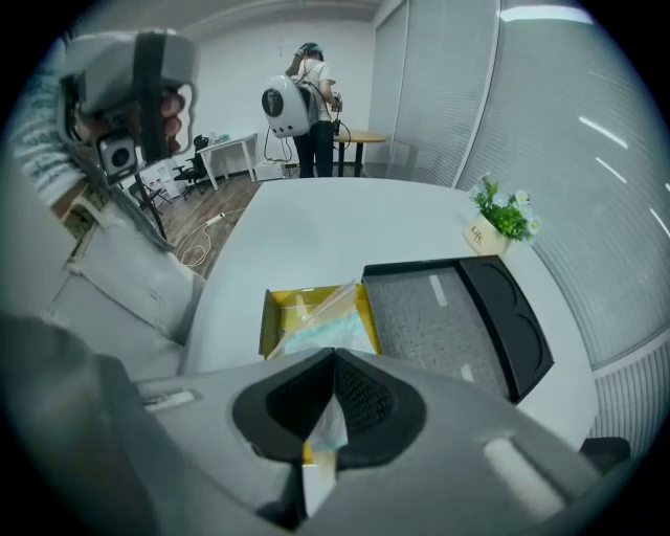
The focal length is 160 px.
In this picture, how far from the camera is the point at <248, 192>? Reply in plain English. Answer: The camera is 2.076 m from the point at <248, 192>.
The point at <379, 270> closer than the point at <304, 201>? Answer: yes
the depth at the point at <400, 156>? Reply in plain English. Answer: Somewhere near 1.379 m.
Where along the depth axis is the point at <393, 351>, counting from the camera? Reply in plain English. Answer: Estimated at 0.143 m.
Depth reading at the point at <245, 337>? Reply in plain English. Answer: Depth: 0.203 m.
